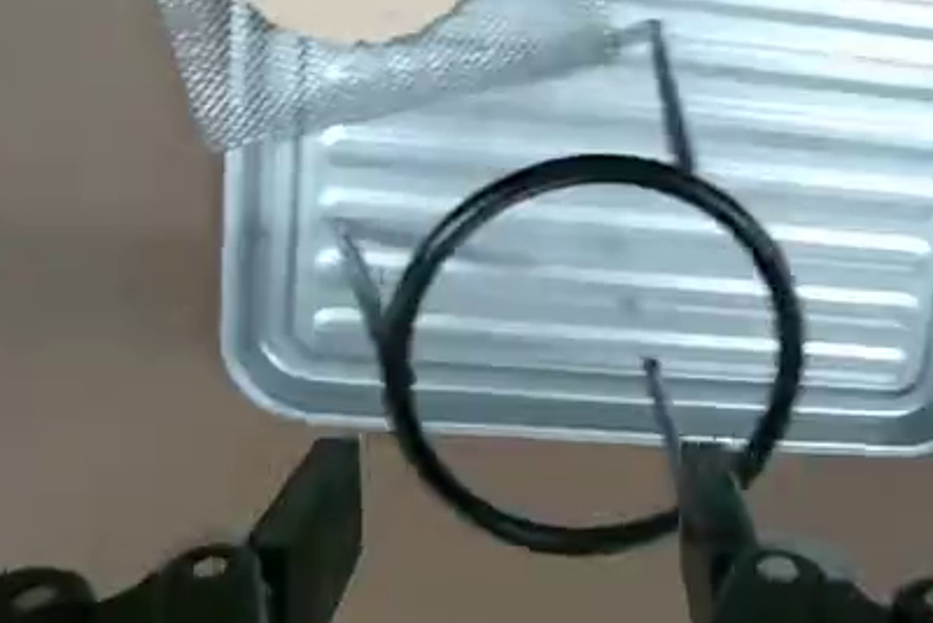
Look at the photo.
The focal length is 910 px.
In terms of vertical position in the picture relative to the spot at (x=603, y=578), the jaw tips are further up.
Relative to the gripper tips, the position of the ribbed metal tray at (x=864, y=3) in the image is higher.
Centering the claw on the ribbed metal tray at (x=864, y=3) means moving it 100 mm to the right and 91 mm up.
